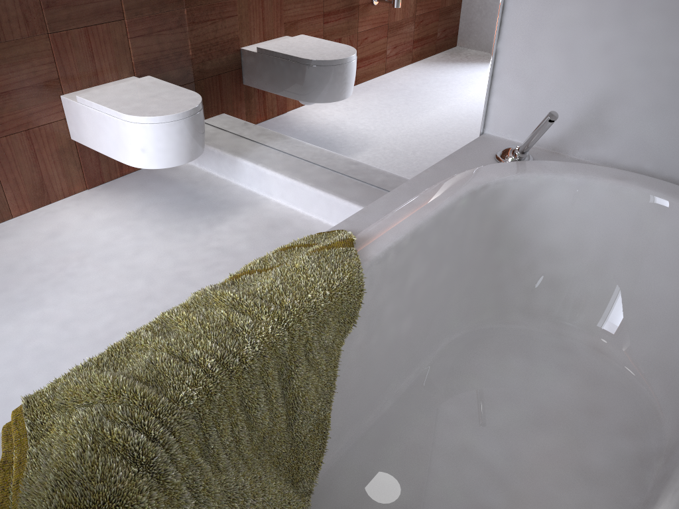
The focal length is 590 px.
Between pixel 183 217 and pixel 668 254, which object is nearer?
pixel 668 254

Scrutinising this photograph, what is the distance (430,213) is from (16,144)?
165 cm

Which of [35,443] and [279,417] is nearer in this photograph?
[35,443]

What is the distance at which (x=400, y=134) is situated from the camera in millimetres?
2085

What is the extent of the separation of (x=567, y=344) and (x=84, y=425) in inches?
49.9

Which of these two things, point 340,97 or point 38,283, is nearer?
point 38,283

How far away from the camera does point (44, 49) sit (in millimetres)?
2140

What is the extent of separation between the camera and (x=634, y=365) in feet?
5.03

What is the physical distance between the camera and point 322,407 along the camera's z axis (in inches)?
45.5

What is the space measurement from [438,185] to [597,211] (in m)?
0.45

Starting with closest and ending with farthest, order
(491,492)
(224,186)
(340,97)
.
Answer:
1. (491,492)
2. (340,97)
3. (224,186)

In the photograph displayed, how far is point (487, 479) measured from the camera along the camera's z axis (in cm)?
126

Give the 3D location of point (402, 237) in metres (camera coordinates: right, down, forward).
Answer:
(0.14, -0.04, 1.30)

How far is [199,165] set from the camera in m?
2.67

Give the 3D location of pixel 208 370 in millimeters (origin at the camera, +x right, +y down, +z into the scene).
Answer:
(-205, 181, 918)

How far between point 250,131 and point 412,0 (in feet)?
3.31

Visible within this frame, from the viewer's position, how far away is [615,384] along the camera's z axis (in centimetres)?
150

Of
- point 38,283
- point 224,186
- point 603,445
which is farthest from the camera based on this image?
point 224,186

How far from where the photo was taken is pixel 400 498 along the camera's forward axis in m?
1.22

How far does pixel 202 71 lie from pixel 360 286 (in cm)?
184

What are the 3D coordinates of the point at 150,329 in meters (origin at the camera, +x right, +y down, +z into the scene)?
(-0.33, 0.13, 1.04)

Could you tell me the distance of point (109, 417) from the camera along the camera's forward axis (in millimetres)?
835

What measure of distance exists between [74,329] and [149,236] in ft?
1.75
